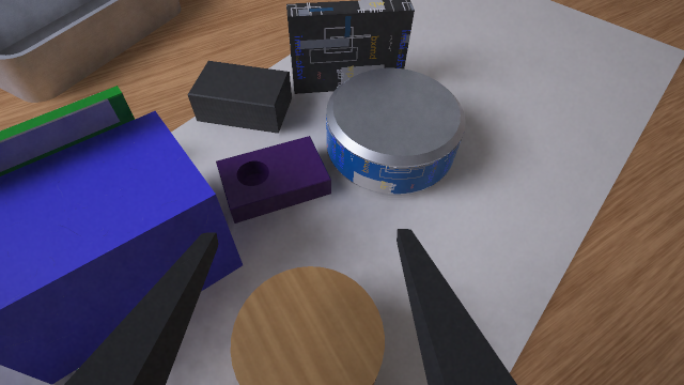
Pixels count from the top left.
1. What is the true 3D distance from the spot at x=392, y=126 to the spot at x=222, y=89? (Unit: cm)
11.6 centimetres.
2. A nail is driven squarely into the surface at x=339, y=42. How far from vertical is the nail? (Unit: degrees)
90 deg.
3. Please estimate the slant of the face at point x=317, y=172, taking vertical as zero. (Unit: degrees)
90 deg.
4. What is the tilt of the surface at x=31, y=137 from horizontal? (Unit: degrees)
79 deg.
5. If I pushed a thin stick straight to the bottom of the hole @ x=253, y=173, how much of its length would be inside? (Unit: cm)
1.2 centimetres.
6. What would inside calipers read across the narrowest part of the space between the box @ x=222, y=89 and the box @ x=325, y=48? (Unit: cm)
0.5 centimetres.
